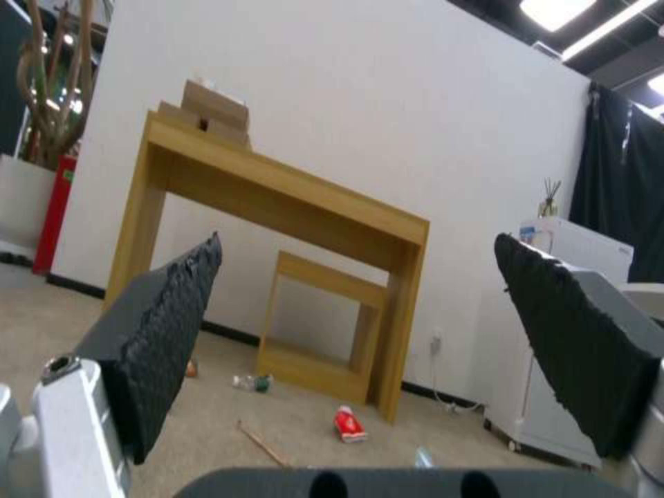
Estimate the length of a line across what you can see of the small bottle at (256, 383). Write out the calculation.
True span ≈ 16.1 cm
Edges: (232, 383), (272, 383)
Span in pixels = 272 - 232 = 40 px
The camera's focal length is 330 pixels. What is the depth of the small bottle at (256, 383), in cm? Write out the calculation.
Depth = focal length * true span / span in pixels = 330 * 16.1 / 40 = 132.8 cm
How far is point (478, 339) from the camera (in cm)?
232.8
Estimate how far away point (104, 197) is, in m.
1.893
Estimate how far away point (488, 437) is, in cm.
186.5
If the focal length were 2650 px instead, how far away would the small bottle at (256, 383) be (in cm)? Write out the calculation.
Depth = focal length * true span / span in pixels = 2650 * 16.1 / 40 = 1066.6 cm
